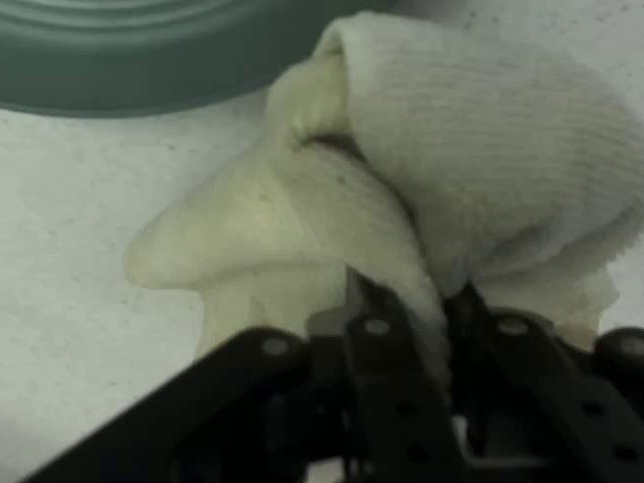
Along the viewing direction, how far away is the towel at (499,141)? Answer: about 0.136 m
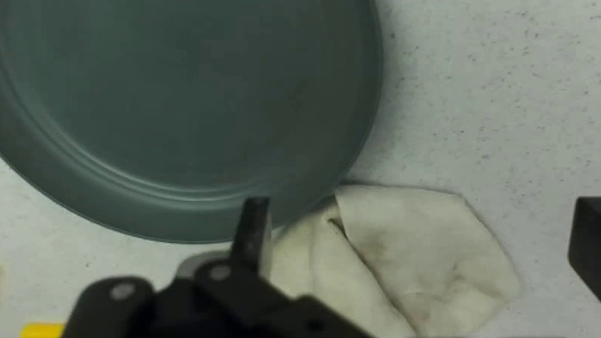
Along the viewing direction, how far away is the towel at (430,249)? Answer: about 0.385 m
